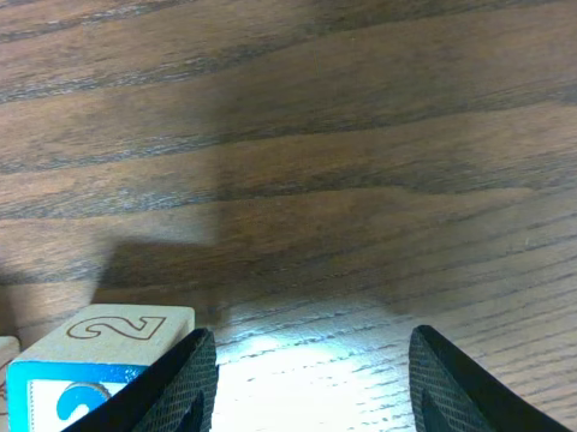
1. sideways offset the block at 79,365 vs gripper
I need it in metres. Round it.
left: 0.04m
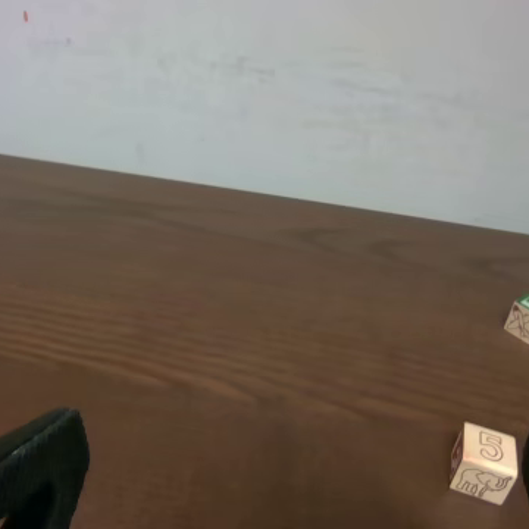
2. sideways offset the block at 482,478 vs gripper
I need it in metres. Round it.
right: 0.10m
